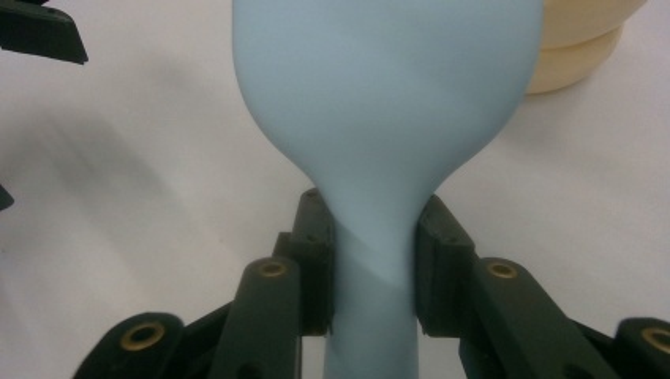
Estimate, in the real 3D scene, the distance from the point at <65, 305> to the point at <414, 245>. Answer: 203 mm.
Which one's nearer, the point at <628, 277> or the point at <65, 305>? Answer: The point at <628, 277>.
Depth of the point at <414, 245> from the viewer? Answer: 86 mm.
